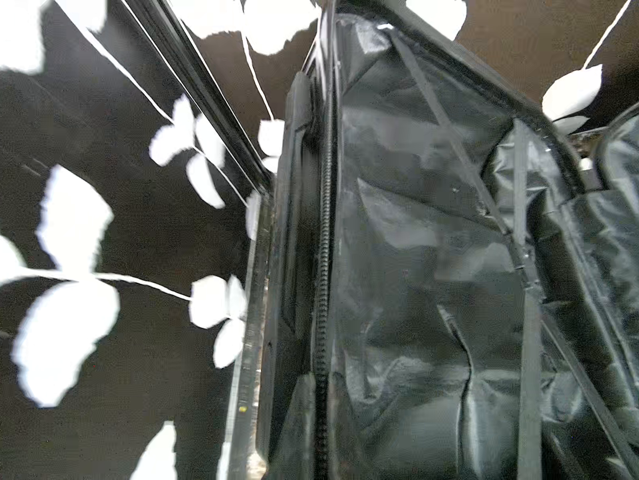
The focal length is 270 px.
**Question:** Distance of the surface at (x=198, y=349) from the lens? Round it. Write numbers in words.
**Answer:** Thirty-seven centimetres

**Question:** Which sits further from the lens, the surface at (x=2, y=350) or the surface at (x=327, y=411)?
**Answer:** The surface at (x=2, y=350)

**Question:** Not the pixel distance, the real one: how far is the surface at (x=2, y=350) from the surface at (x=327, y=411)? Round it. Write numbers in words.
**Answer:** Twenty-four centimetres

